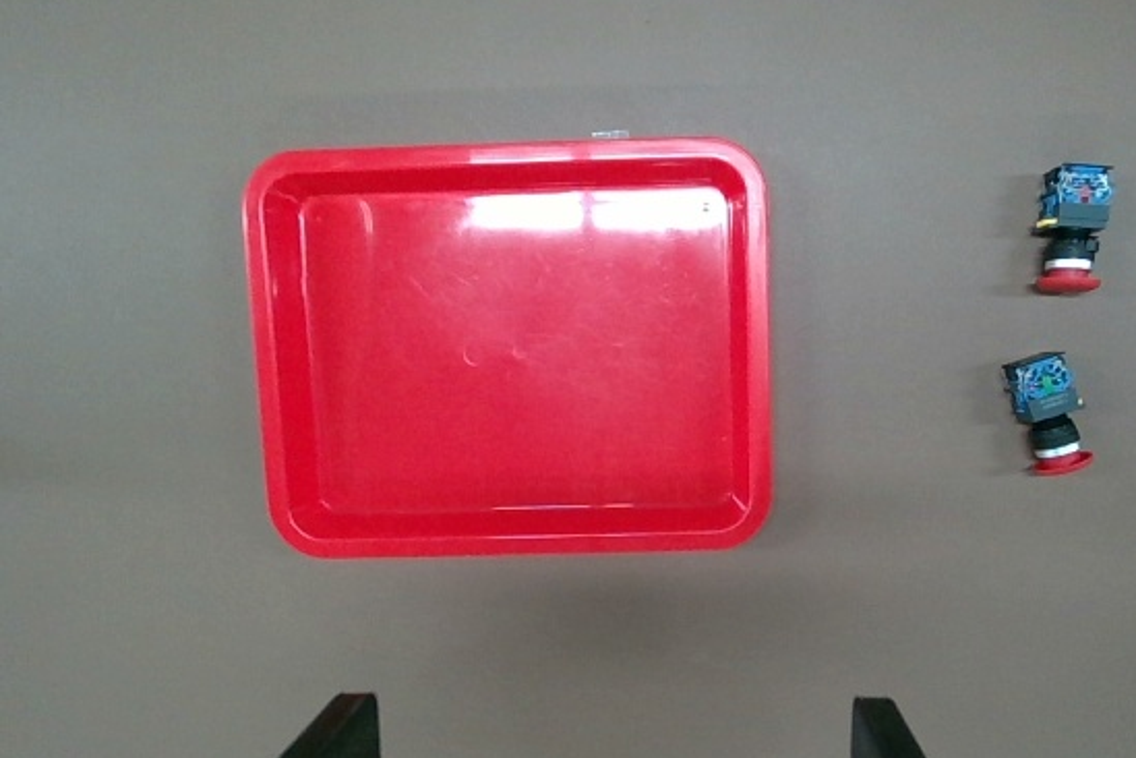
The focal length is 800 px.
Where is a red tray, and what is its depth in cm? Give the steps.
Position in the image: (507, 344)
Edges: (254, 355), (769, 342)
Size in pixels = √((769 - 254)² + (355 - 342)²) = 515 px
True size ≈ 33.3 cm
Depth = focal length · true size / size in pixels = 800 · 33.3 / 515 = 51.7 cm
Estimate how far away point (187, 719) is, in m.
0.57
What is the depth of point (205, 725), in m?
0.58
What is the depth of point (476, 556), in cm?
56.0
